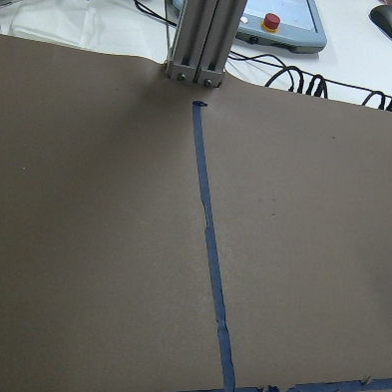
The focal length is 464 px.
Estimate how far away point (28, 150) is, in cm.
43.2
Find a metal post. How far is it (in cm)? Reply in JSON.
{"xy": [200, 36], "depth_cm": 51.3}
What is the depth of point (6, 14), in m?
0.655
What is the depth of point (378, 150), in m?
0.630
